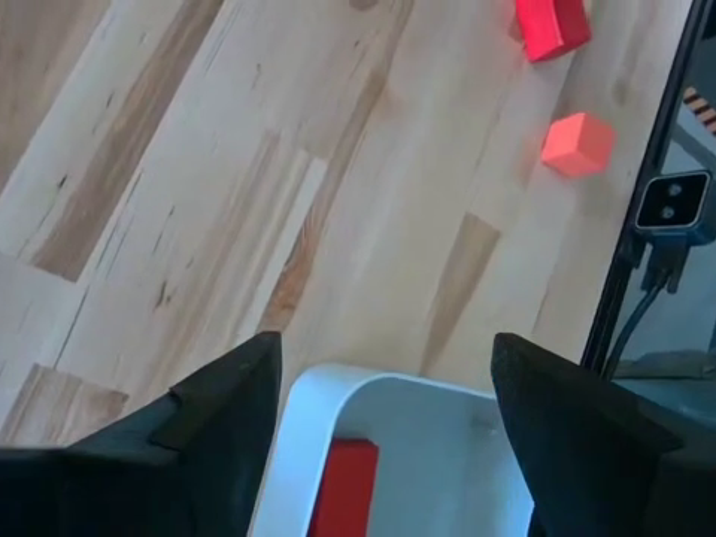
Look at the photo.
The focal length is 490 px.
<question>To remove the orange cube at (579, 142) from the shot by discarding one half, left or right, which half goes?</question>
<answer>right</answer>
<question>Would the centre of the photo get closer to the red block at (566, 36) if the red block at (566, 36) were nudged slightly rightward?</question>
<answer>no</answer>
